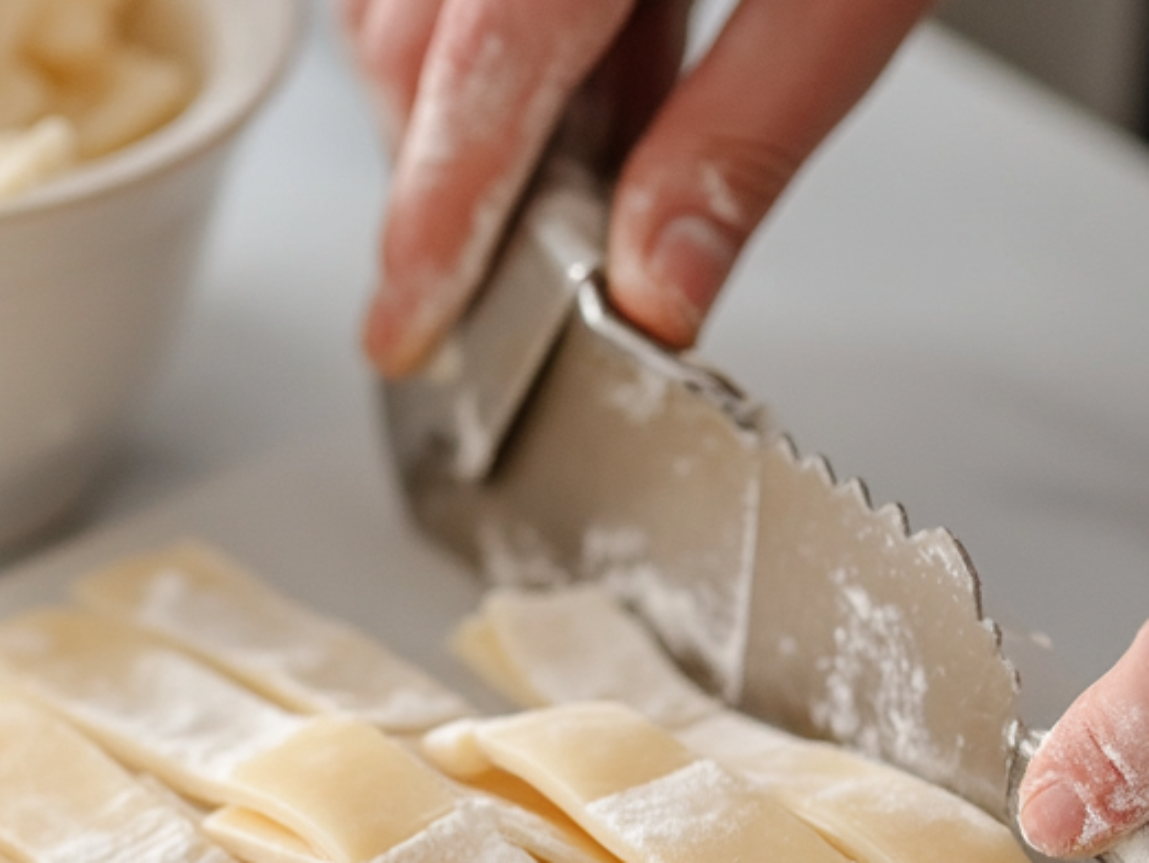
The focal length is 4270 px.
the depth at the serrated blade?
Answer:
Estimated at 60.3 cm.
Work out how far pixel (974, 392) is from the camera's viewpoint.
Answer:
Around 69.4 cm.
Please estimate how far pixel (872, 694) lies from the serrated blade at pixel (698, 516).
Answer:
3.8 cm or so.
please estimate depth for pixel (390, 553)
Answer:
I'd estimate 64.8 cm.
